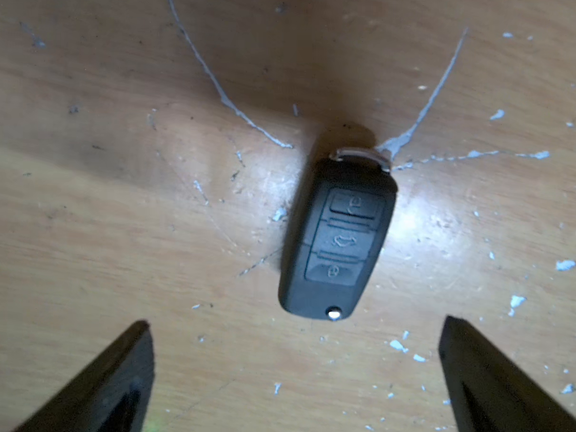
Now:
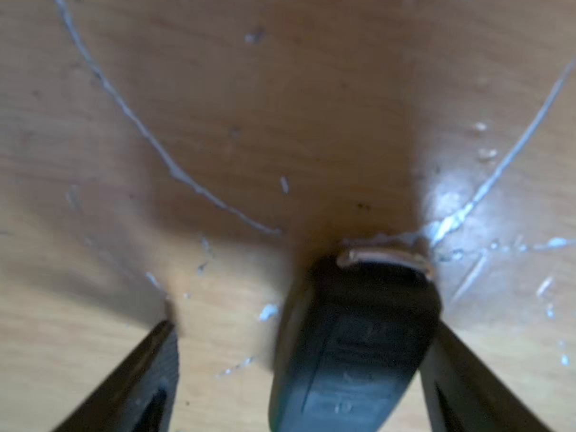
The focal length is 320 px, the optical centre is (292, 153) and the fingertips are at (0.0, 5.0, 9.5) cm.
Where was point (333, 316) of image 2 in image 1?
[328, 190]
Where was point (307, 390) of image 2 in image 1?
[309, 253]
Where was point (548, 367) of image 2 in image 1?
[481, 262]
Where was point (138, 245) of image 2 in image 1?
[191, 157]
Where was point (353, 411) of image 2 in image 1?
[341, 274]
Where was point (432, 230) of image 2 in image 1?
[392, 144]
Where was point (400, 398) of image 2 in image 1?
[373, 265]
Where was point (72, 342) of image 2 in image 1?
[130, 244]
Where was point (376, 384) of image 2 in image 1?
[356, 248]
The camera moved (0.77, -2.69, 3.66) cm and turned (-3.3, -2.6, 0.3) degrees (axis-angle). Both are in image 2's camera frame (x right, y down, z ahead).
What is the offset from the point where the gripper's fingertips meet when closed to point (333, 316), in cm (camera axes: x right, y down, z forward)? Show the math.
Match in image 1: (328, 190)
Lens distortion: small
With the camera's turn undone = (328, 190) rotated by (3.3, 2.6, -0.3) degrees = (343, 171)
Disparity in y = 171 - 316 = -145 px
Pixels from centre = 171 - 153 = 18 px
Depth = (focal length * move down - pixels from centre * move ahead) / disparity = (320 * (-2.69) - 18 * 3.66) / (-145) = (-860.8 - 65.88) / (-145) = -926.68 / (-145) = 6.4 cm
Right of the camera ~ 0.8 cm
Down from the camera ~ 3.1 cm
Offset = (right, down, depth) - fingertips = (0.8, 3.1, 6.4) - (0.0, 5.0, 9.5) = (0.8, -1.9, -3.1) cm
Between the fingers? no
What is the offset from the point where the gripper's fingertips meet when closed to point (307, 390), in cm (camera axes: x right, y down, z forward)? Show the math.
Match in image 1: (309, 253)
Lens distortion: small
With the camera's turn undone = (309, 253) rotated by (3.3, 2.6, -0.3) degrees = (324, 233)
Disparity in y = 233 - 390 = -157 px
Pixels from centre = 233 - 153 = 80 px
Depth = (focal length * move down - pixels from centre * move ahead) / disparity = (320 * (-2.69) - 80 * 3.66) / (-157) = (-860.8 - 292.8) / (-157) = -1153.6 / (-157) = 7.3 cm
Right of the camera ~ 0.3 cm
Down from the camera ~ 5.1 cm
Offset = (right, down, depth) - fingertips = (0.3, 5.1, 7.3) - (0.0, 5.0, 9.5) = (0.3, 0.1, -2.2) cm
Between the fingers? yes
